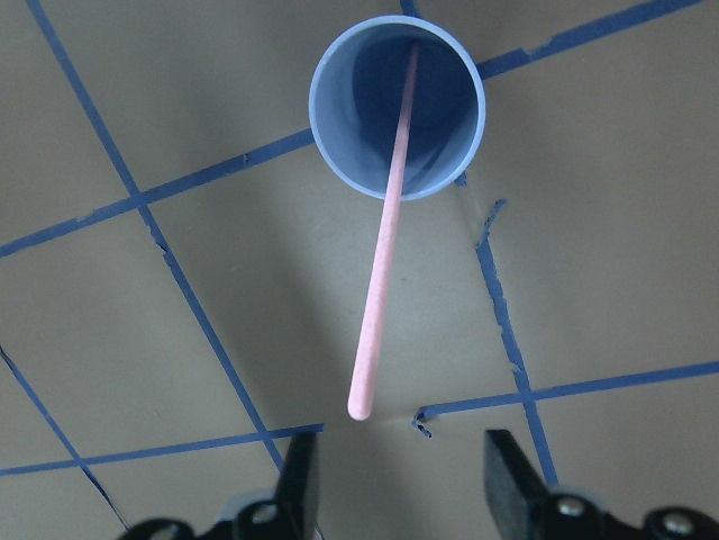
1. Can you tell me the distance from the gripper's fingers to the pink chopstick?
3.0 cm.
